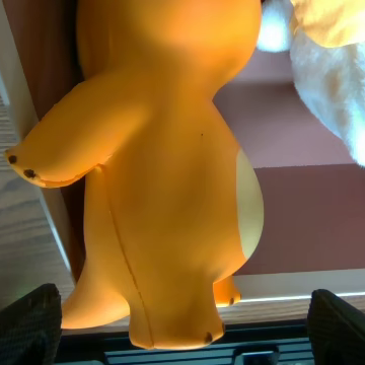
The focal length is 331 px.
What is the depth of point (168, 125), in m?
0.093
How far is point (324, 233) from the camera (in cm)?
16.8
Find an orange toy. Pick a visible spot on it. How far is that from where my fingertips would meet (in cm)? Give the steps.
Where the fingertips would meet: pixel (183, 299), depth ≈ 9.5 cm
Orange toy: pixel (155, 183), depth ≈ 8.9 cm
Ahead = object depth − fingertip depth = 8.9 − 9.5 = -0.6 cm
Right of the fingertips ≈ -0.7 cm
Down from the fingertips ≈ -3.4 cm
Distance = √(ahead² + right² + down²) = √((-0.6)² + (-0.7)² + (-3.4)²) = 3.5 cm
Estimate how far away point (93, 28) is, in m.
0.106
